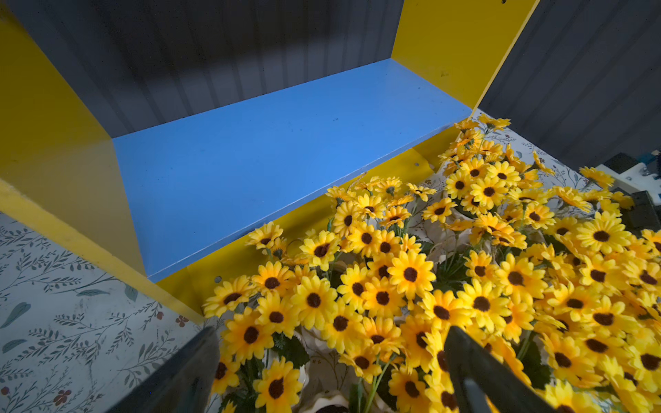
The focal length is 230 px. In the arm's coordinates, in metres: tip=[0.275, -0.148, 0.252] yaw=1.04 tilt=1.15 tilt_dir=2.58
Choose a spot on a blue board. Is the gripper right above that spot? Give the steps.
Blue board: at (210, 167)
Going straight down, the gripper lands at: (317, 381)
Error right in the image ≈ -0.137 m
Error up in the image ≈ 0.185 m
Image right, in the arm's axes = (cos(yaw), sin(yaw)) = (cos(1.04), sin(1.04)) = (0.506, 0.862)
Image up, in the arm's axes = (-sin(yaw), cos(yaw)) = (-0.862, 0.506)
Move = error right * image right + error up * image up = -0.137 * (0.506, 0.862) + 0.185 * (-0.862, 0.506) = (-0.229, -0.024) m
New position = tip + move = (0.275, -0.148) + (-0.229, -0.024) = (0.046, -0.172) m
Length of the move = sqrt((-0.229)^2 + (-0.024)^2) = 0.230 m
Lined up (within 0.02 m)? 0.230 >= 0.02, so no
